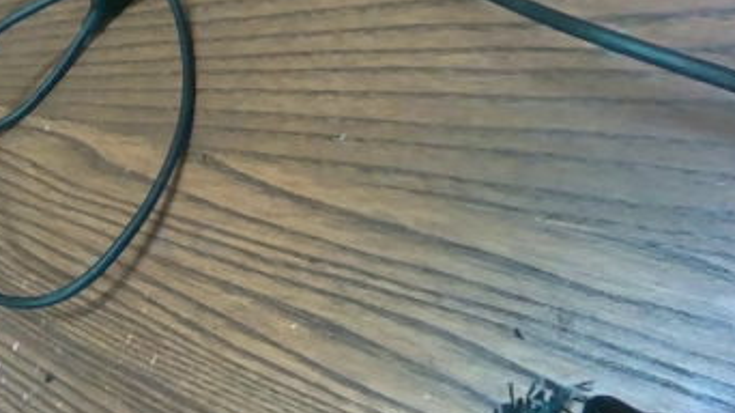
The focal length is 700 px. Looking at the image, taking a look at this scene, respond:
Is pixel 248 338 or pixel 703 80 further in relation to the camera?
pixel 248 338

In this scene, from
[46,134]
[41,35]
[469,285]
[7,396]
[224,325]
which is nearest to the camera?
[469,285]

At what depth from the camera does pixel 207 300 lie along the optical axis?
0.676ft

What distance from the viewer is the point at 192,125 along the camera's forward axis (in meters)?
0.23

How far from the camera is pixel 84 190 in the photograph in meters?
0.24

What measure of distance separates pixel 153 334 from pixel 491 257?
10.4 centimetres

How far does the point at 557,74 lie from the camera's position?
0.19 m

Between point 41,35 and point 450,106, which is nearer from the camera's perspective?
point 450,106

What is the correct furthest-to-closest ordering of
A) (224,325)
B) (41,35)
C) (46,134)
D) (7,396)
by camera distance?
(41,35), (46,134), (7,396), (224,325)

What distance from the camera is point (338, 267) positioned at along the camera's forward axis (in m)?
0.19

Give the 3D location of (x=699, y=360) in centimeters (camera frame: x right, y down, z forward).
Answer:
(6.5, 3.0, 15.4)

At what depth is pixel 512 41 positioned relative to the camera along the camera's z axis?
0.639 ft

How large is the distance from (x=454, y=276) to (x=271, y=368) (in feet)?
0.18

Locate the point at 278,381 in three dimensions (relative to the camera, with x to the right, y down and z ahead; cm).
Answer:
(-2.4, 4.7, 18.8)

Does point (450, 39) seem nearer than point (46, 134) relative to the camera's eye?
Yes

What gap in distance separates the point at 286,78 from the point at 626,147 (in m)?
0.10

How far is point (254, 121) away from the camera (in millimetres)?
222

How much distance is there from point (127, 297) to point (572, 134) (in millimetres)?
140

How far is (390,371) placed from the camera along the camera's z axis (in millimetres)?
178

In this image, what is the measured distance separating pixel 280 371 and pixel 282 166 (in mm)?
61

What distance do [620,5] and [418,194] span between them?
6.9cm

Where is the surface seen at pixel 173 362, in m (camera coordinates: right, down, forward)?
(-0.058, 0.047, 0.203)

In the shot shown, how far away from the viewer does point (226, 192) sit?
21.7 centimetres
